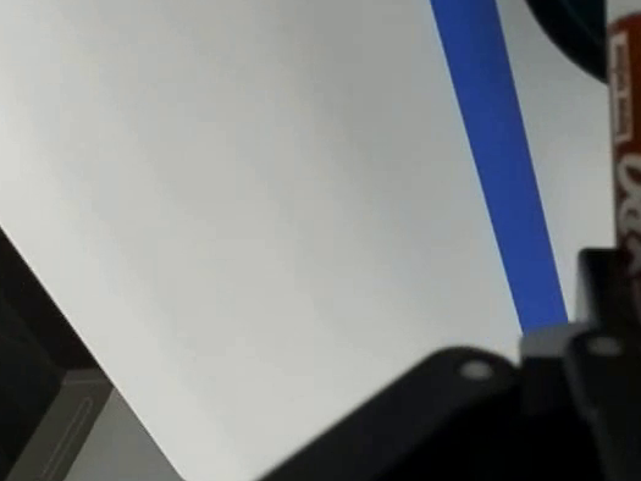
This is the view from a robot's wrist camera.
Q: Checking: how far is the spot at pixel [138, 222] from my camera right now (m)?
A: Approximately 0.436 m.
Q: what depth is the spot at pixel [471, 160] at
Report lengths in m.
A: Approximately 0.359 m.
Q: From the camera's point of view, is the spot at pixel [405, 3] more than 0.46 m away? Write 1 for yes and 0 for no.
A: 0
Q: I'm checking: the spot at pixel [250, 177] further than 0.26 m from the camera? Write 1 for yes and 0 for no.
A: 1
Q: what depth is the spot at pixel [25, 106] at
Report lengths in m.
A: Approximately 0.407 m.
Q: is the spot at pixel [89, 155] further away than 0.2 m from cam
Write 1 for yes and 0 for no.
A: 1
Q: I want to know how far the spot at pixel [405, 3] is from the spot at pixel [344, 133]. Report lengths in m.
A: Approximately 0.066 m.
